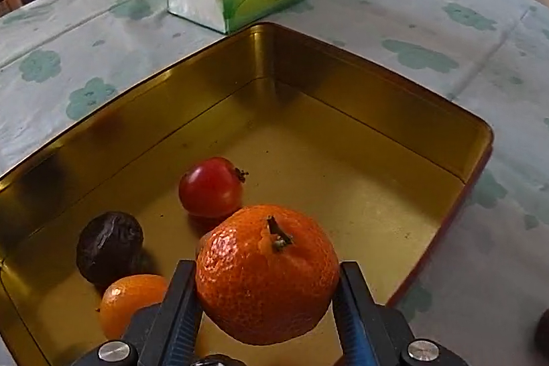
Q: I'm curious how wide the dimpled mandarin is. [mm] Write numbers in words.
A: thirty-eight millimetres
Q: The gold tin — depth? [mm] Write numbers in words.
A: two hundred fourteen millimetres
Q: Compute the depth of the dimpled mandarin in camera coordinates. [mm] Write numbers in words.
A: ninety-eight millimetres
Q: Estimate the true distance between the gold tin at pixel (464, 141) and the dimpled mandarin at pixel (268, 273). [mm] Write numbers in words.
A: one hundred sixty-six millimetres
